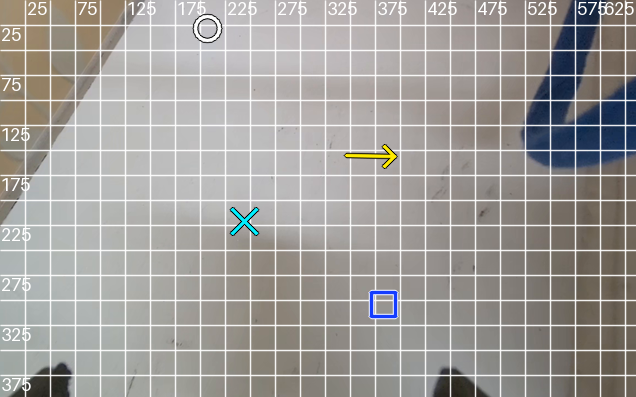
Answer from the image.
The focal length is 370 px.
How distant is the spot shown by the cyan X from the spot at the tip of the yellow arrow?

10.4 centimeters

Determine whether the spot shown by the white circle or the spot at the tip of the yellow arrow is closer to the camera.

The spot at the tip of the yellow arrow

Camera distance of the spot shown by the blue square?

21.2 centimeters

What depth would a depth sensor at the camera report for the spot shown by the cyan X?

23.6 centimeters

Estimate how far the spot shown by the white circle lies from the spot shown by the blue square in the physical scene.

27.2 centimeters

